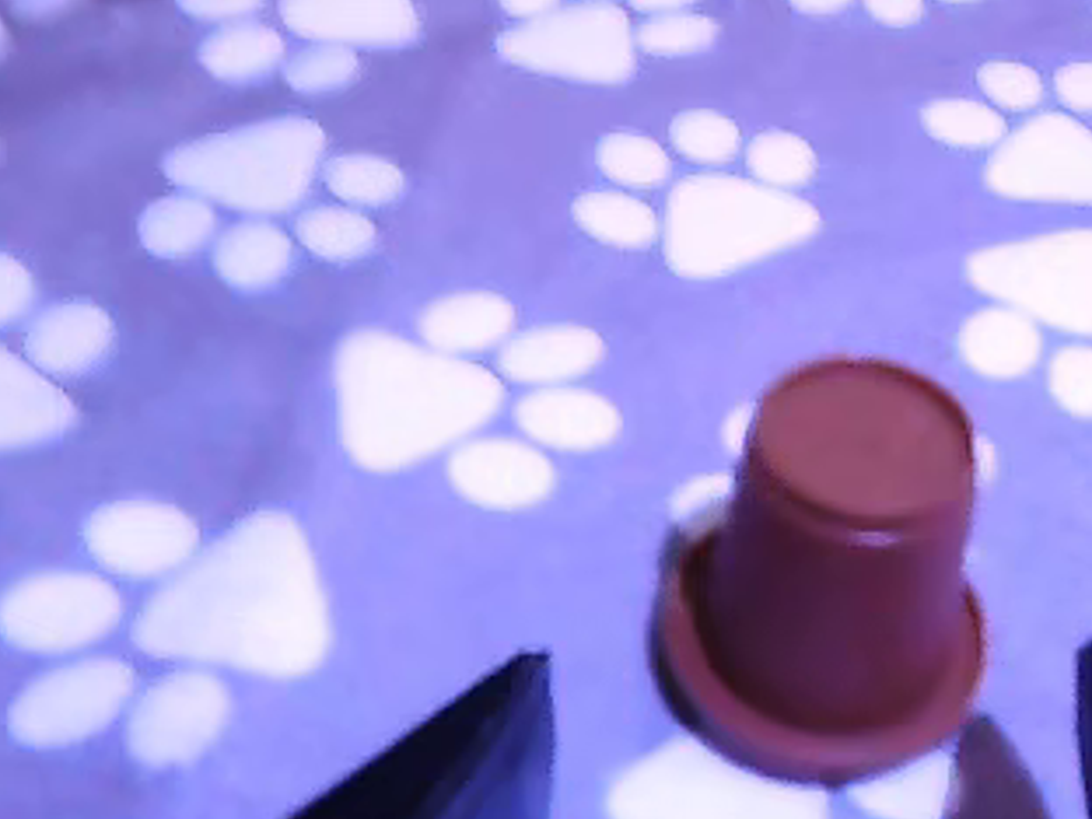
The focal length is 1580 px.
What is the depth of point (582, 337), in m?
0.18
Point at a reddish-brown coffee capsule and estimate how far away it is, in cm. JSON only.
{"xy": [817, 621], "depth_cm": 13.4}
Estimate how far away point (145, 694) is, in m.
0.15
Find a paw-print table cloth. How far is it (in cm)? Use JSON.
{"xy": [309, 8], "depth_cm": 22.9}
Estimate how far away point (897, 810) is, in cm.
14.3
